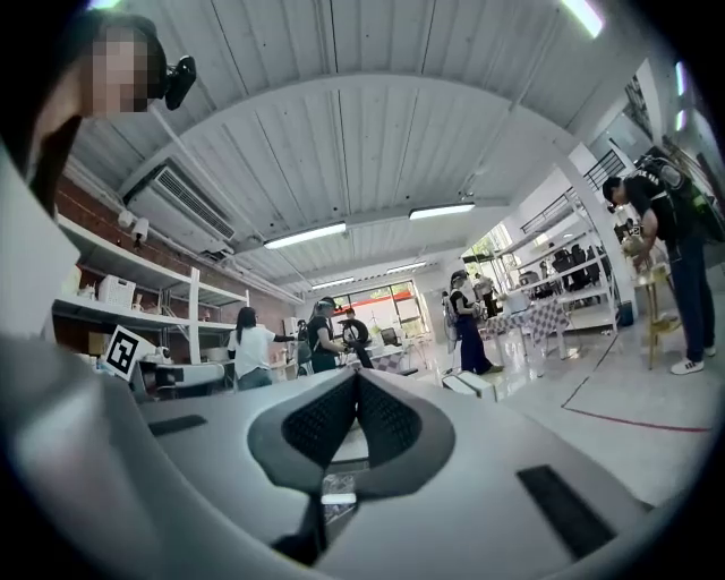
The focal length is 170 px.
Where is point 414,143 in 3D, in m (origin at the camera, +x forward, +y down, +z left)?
(1.559, -1.614, -0.607)

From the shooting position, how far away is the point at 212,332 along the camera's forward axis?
200.2 cm

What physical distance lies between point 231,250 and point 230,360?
1.745 metres

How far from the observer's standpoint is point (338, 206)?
7.825 ft

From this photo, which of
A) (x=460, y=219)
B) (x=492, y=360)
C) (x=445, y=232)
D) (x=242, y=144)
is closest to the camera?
(x=242, y=144)

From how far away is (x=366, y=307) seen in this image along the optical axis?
185.94 inches

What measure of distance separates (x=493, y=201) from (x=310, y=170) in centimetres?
334.0

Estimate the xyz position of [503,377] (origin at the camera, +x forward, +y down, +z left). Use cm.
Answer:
(165.5, 118.8, -183.9)

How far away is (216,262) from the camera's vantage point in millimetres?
2254

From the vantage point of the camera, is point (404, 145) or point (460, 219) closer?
point (404, 145)

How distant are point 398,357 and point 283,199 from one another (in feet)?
7.723

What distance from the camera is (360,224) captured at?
258.7 cm

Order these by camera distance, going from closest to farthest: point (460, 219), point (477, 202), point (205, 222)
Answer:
point (205, 222) < point (477, 202) < point (460, 219)

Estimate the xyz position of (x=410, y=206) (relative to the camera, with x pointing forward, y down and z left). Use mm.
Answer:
(2651, -1320, -839)

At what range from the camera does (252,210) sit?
1991 mm

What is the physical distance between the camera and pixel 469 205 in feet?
7.524

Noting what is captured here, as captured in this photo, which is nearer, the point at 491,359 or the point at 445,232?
the point at 491,359

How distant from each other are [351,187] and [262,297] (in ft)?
10.971

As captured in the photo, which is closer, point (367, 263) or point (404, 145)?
point (404, 145)

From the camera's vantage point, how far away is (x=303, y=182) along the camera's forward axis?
6.012 feet

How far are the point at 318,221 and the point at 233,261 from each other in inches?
60.90

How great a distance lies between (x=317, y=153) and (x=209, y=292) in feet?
6.667

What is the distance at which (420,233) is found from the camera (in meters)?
3.640
